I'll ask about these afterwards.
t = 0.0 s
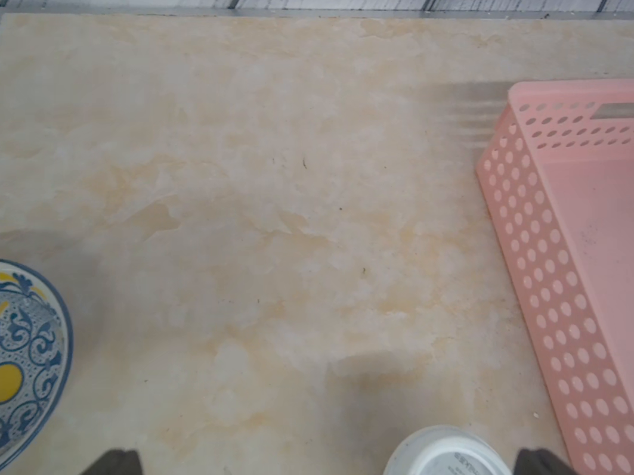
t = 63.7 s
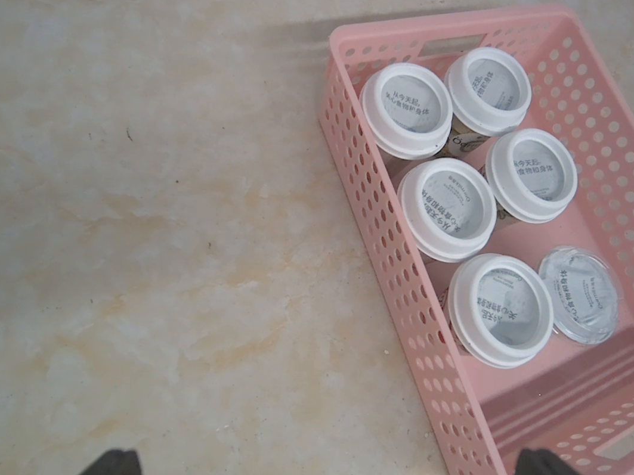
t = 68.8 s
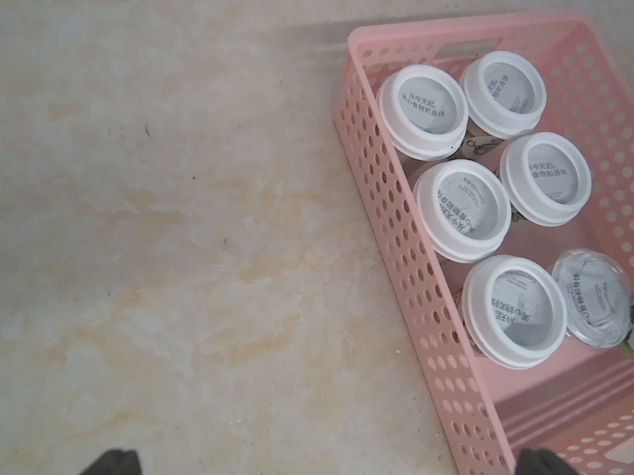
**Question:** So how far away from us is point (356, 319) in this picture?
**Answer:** About 31.5cm.

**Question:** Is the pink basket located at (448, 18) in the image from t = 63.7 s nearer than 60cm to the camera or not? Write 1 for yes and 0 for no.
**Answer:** 1

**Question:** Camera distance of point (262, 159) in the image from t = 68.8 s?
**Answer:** About 33.5cm.

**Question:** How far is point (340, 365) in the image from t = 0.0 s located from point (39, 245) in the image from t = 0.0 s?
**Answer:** About 23.9cm.

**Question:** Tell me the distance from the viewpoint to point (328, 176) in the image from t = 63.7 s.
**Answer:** About 34.6cm.

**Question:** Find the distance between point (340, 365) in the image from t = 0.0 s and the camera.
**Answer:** About 28.8cm.

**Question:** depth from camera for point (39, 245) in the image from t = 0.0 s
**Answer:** About 29.8cm.

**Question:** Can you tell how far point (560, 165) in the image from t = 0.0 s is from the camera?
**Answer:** About 37.9cm.

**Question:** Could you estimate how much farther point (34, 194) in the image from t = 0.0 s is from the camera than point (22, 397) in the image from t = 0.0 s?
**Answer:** About 6.4cm.

